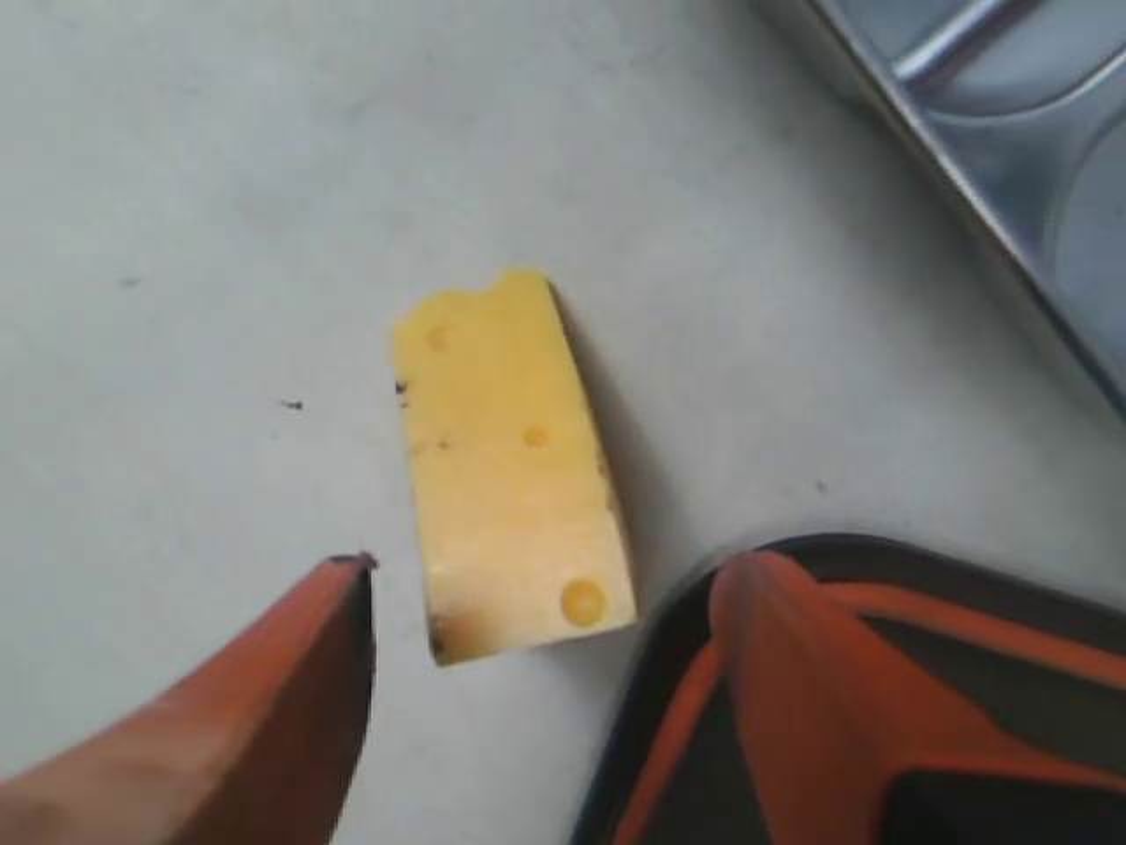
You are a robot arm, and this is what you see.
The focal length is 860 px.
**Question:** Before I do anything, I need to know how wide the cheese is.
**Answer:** 1.3 inches, roughly.

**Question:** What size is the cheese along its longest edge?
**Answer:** Roughly 2.6 inches.

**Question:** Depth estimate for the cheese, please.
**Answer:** About 5.7 inches from the camera.

